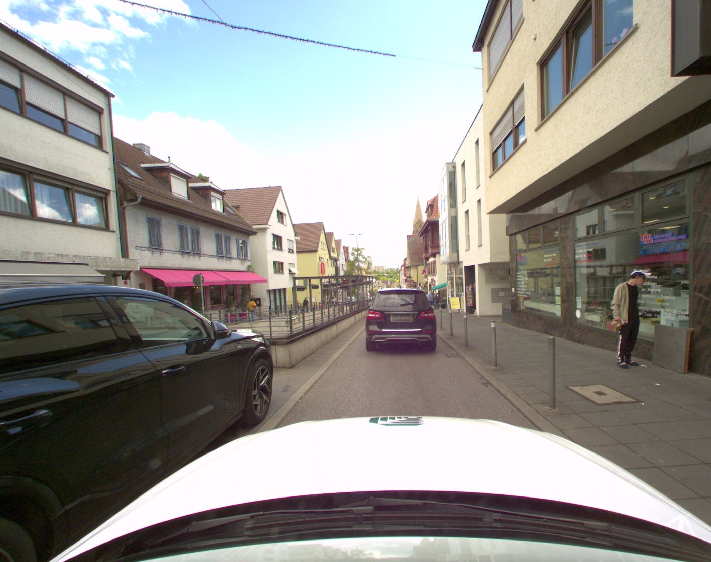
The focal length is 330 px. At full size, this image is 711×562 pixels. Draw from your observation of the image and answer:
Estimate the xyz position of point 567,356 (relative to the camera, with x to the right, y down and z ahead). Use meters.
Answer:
(4.44, 1.57, 6.30)

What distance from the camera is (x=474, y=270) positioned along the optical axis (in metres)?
20.5

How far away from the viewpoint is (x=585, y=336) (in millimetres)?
7296

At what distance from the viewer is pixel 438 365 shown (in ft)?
22.1

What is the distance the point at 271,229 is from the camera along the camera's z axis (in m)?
33.1

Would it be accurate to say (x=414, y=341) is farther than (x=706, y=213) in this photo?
Yes

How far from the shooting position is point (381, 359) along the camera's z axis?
7619 millimetres

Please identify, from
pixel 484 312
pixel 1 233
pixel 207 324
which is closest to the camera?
pixel 207 324

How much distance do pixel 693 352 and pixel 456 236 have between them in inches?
718

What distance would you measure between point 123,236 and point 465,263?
1806cm

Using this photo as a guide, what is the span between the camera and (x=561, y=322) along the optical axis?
841 centimetres

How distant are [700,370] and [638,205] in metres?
4.14

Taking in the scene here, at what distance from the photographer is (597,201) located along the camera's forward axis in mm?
6655

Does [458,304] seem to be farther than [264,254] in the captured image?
No

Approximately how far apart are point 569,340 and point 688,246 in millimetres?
4059

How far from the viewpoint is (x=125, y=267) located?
49.4ft

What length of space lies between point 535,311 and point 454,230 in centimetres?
1374

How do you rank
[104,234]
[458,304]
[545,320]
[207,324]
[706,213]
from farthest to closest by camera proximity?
[458,304] > [104,234] > [545,320] > [706,213] > [207,324]

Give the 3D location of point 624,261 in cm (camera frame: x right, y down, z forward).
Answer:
(841, -61, 932)

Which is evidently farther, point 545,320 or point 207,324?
point 545,320

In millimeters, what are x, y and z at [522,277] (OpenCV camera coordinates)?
(6348, -133, 11657)

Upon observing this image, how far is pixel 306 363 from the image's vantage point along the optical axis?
24.0 ft

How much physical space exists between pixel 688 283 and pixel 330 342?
864 centimetres
